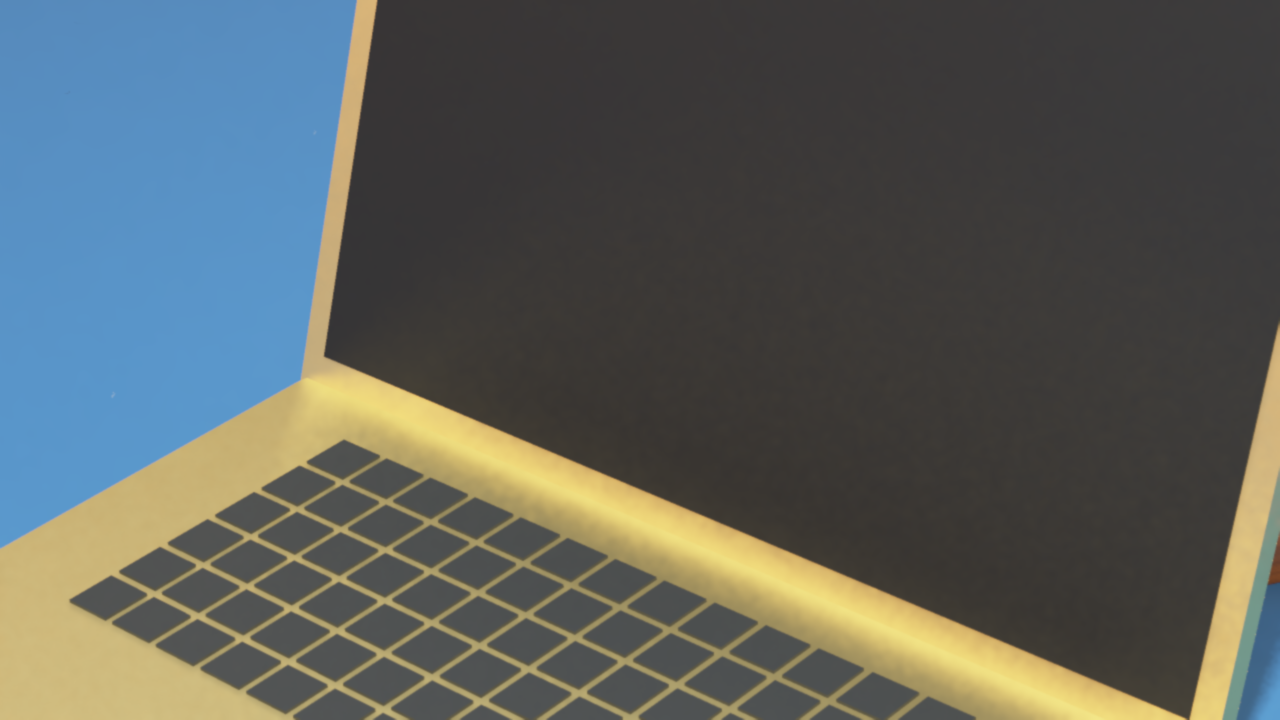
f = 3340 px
Question: Now find how far the spot at (318, 201) is from the spot at (203, 249). Report lengths in centimeters. Answer in a sentence.
Answer: The straight-line distance between the spot at (203, 249) and the spot at (318, 201) is 5 centimetres.

Question: Answer this for the image: the spot at (1207, 227) closer to the camera than the spot at (485, 434)?
Answer: Yes

Question: Could you tell me how far apart the spot at (206, 261) and the spot at (1207, 227) really are (centimeters)? Answer in a sentence.
Answer: distance from the spot at (206, 261) to the spot at (1207, 227) is roughly 44 centimetres

Question: Quick check: how far is the spot at (485, 434) from the spot at (1279, 331) (centimeters)? Answer in a sentence.
Answer: The distance from the spot at (485, 434) to the spot at (1279, 331) is 28 centimetres.

Question: Between the spot at (1279, 331) and the spot at (318, 201), which is at greater depth? Answer in a sentence.
Answer: Of the spot at (1279, 331) and the spot at (318, 201), the more remote from the camera is the spot at (318, 201).

Question: Give the depth of the spot at (203, 249) relative to the camera. Report lengths in centimeters. Answer in a sentence.
Answer: The spot at (203, 249) is at a depth of 118 centimetres.

Question: i need the depth for the spot at (149, 248)
Report lengths in centimeters. Answer in a sentence.
Answer: From the lens, the spot at (149, 248) is about 119 centimetres away.

Question: How far is the spot at (206, 261) from where the picture was taken (centimeters)? Answer in a sentence.
Answer: In camera coordinates, the spot at (206, 261) has a depth of 118 centimetres.

